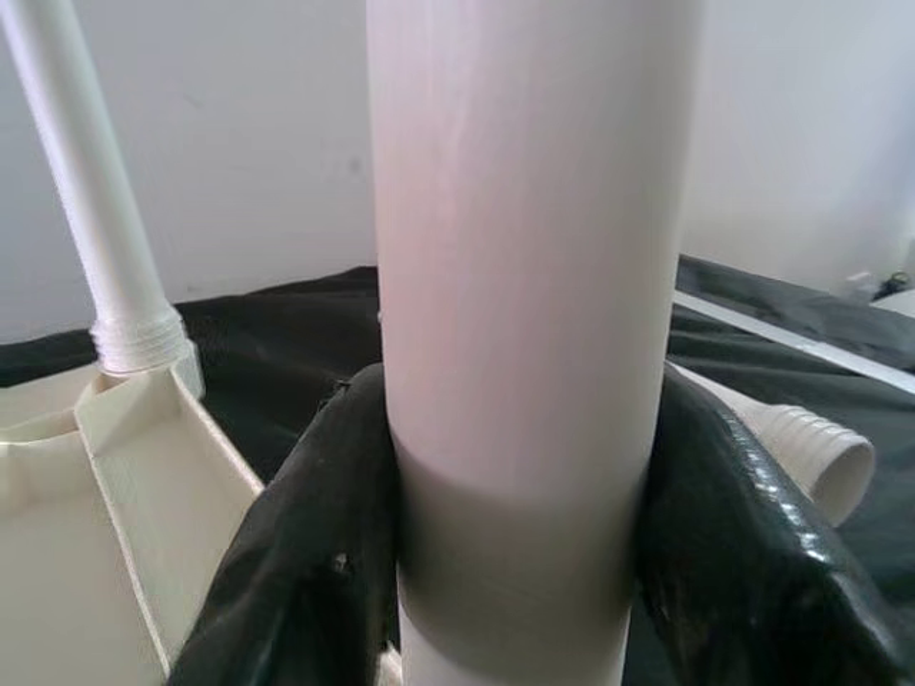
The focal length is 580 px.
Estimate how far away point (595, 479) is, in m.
0.07
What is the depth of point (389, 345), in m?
0.07
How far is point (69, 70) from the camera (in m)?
0.32
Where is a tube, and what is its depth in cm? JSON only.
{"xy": [529, 120], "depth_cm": 5.5}
